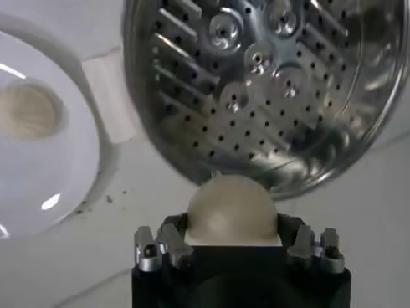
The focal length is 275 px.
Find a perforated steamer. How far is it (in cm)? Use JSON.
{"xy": [283, 76], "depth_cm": 32.6}
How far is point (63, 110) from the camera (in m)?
0.413
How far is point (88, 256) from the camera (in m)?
0.520
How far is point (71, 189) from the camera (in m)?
0.461
